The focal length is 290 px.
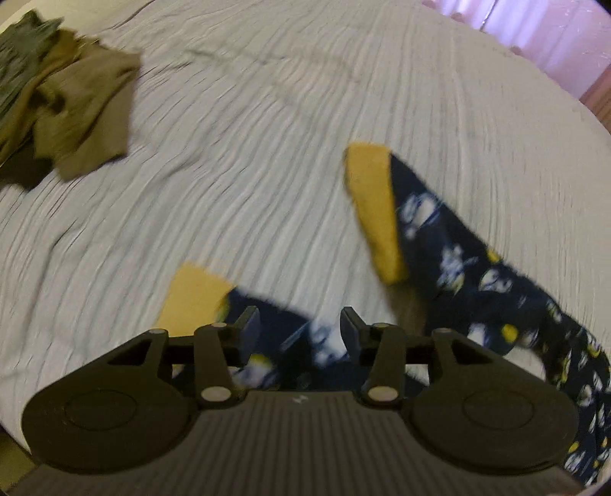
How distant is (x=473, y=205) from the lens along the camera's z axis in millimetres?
343

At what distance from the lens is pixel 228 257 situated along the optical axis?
27.7cm

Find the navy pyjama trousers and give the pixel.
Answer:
(450, 259)

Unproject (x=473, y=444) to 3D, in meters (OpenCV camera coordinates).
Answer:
(0.034, 0.040, 0.037)

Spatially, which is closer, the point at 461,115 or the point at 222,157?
the point at 222,157

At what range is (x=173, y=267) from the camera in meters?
0.27

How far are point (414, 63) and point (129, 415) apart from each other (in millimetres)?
646

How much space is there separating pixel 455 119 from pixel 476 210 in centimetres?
18.3

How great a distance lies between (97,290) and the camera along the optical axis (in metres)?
0.24

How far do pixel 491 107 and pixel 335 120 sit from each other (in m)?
0.38

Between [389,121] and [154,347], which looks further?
[389,121]

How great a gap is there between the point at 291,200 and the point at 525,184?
0.41 m

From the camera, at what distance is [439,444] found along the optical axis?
0.132 feet

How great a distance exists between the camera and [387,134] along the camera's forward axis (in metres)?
0.37

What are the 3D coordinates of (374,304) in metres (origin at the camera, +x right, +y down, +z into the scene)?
(0.075, 0.063, 0.278)

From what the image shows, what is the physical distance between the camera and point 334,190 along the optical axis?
32.8 centimetres

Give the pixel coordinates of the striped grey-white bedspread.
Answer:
[267, 133]

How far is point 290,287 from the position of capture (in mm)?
273
